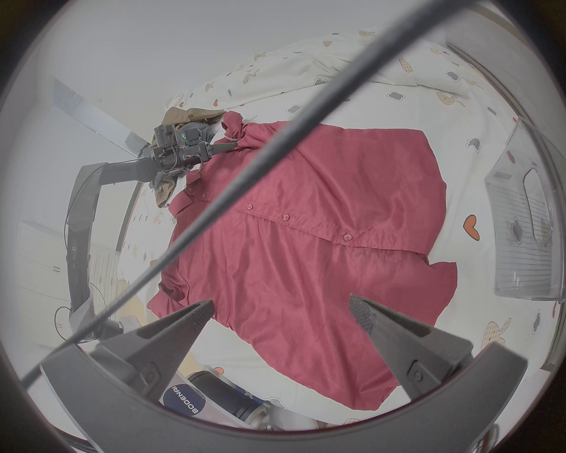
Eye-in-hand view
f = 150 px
Question: Range to the spot at (x=209, y=310)?
Answer: 3.4 inches.

Question: The spot at (x=142, y=261) or the spot at (x=204, y=195), farther from camera?
Answer: The spot at (x=142, y=261), it's more distant.

Question: how far is it the spot at (x=351, y=341) to the spot at (x=204, y=195)
Answer: Around 18.3 inches, point to point.

Question: Checking: how far is the spot at (x=231, y=249) from my camera right now?
Answer: The depth is 11.9 inches.

Question: What's the depth of the spot at (x=351, y=341) in this frame?
Answer: Depth: 6.4 inches.

Question: Determine the distance from the spot at (x=271, y=285) to the spot at (x=209, y=310).
Answer: Close to 6.6 inches.

Question: What's the distance from my viewpoint to the spot at (x=198, y=326)?
Answer: That's 2.7 inches.

